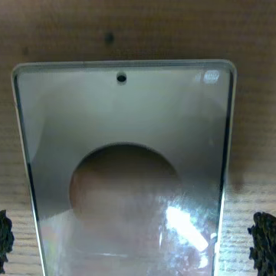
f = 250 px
the phone at (x=122, y=169) alignment move from the tool axis: 0.4 centimetres left / 1.8 centimetres up
forward fingertip travel left to the phone at (x=122, y=169): 1.2 centimetres
